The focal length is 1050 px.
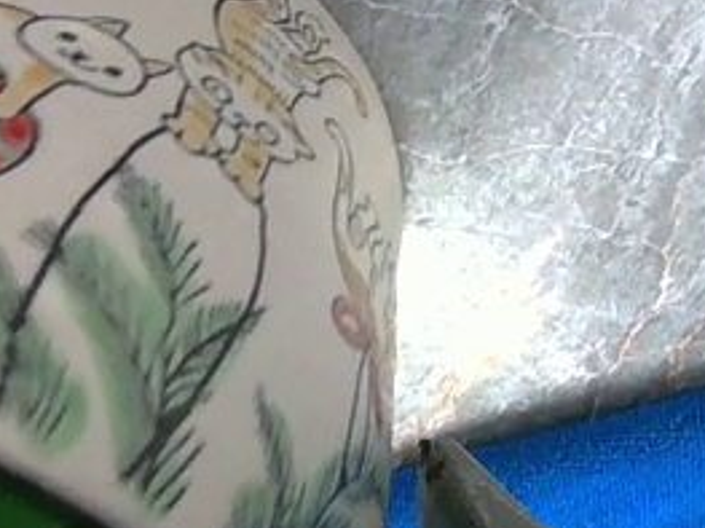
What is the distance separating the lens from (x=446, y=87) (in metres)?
0.167

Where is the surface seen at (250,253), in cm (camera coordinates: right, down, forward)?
(-1.0, -0.1, 10.3)

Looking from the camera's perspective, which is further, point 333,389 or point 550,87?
point 550,87

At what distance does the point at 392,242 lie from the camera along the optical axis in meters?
0.149

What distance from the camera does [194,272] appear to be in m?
0.094

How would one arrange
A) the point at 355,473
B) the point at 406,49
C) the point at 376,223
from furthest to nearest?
1. the point at 406,49
2. the point at 376,223
3. the point at 355,473

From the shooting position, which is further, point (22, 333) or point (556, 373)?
point (556, 373)

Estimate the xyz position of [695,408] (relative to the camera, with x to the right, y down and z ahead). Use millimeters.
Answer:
(61, 26, 188)

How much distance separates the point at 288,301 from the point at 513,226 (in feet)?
0.271

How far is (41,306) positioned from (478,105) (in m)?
0.102

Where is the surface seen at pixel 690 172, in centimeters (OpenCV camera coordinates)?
(5.4, -1.4, 17.2)

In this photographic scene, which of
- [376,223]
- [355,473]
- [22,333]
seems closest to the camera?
[22,333]

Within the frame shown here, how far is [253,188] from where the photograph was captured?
0.360ft

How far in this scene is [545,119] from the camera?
16.8cm

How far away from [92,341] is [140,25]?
5.0 cm

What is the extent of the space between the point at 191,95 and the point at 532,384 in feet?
0.348

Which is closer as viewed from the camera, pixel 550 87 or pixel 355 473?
pixel 355 473

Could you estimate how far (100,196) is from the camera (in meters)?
0.092

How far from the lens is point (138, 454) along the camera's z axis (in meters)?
0.077

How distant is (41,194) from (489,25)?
0.299 ft

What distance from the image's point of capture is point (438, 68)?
16.5 centimetres

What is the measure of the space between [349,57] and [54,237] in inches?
3.21

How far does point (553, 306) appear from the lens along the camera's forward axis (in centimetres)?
18.7
